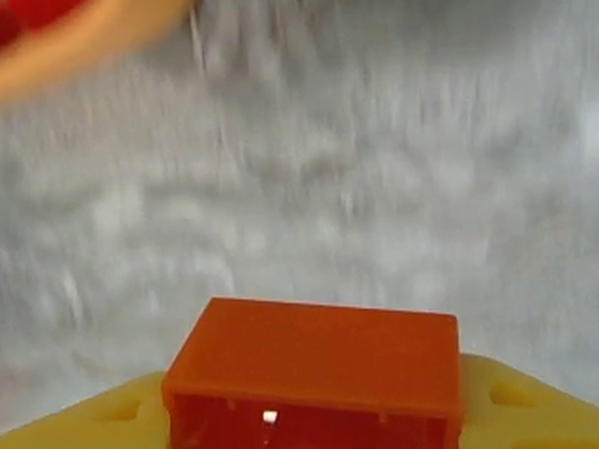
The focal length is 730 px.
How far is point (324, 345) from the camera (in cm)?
8.2
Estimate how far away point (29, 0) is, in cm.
25.9
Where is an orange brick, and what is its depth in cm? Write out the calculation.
Pixel: (315, 448)
Edges: (171, 438), (457, 438)
Size in the image = 457 - 171 = 286 px
Real size ≈ 2.9 cm
Distance from the camera = focal length · real size / size in the image = 730 · 2.9 / 286 = 7.4 cm
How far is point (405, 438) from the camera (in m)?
0.08
